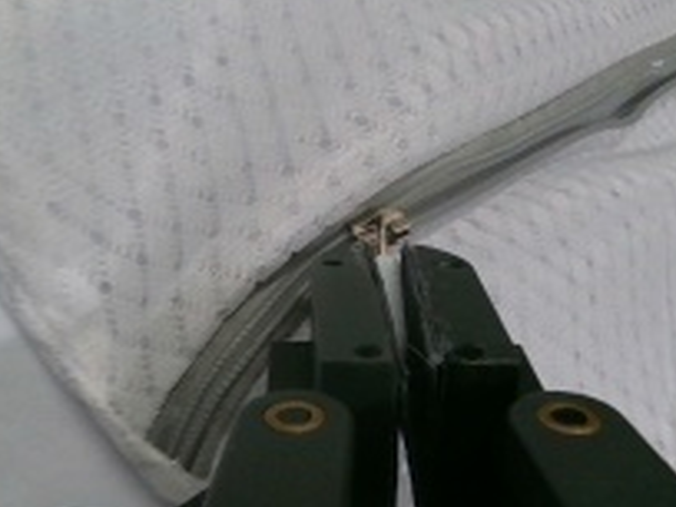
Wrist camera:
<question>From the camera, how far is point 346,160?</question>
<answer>Approx. 14.9 centimeters</answer>
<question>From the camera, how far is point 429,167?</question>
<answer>Approx. 16.1 centimeters</answer>
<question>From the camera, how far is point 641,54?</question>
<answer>Approx. 22.6 centimeters</answer>
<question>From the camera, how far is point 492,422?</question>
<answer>Approx. 7.9 centimeters</answer>
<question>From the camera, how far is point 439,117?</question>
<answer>Approx. 16.6 centimeters</answer>
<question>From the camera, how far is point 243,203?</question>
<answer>Approx. 13.7 centimeters</answer>
